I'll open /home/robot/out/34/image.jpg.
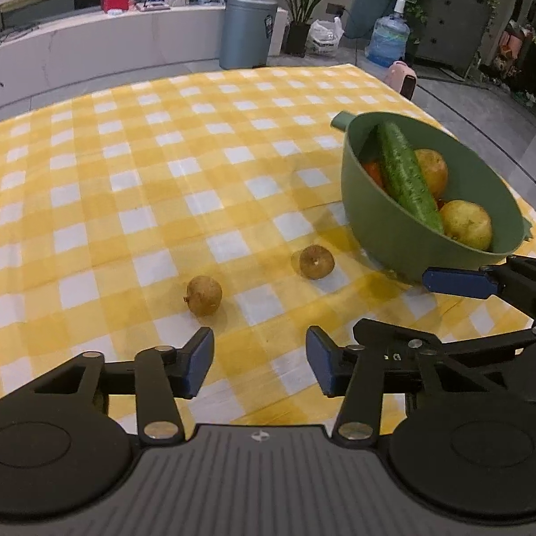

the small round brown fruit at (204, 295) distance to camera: 21.8 cm
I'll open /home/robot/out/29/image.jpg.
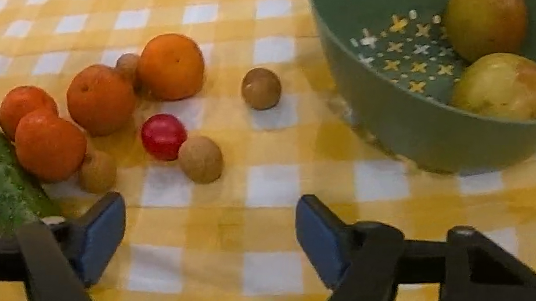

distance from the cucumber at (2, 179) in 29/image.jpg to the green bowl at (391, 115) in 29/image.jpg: 21.8 cm
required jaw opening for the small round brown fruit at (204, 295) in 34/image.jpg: 2.5 cm
